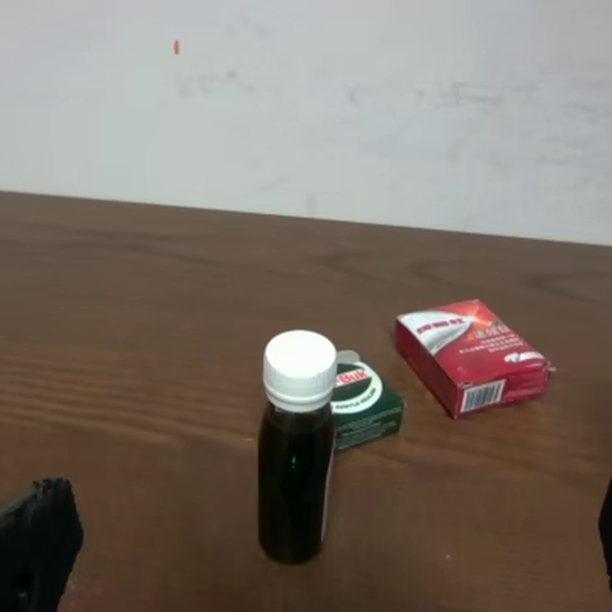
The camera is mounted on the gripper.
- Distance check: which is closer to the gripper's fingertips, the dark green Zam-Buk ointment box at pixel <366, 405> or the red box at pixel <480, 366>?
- The dark green Zam-Buk ointment box.
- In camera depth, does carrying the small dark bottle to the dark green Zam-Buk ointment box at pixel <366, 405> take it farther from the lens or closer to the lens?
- Farther.
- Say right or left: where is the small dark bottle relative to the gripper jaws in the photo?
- Left.
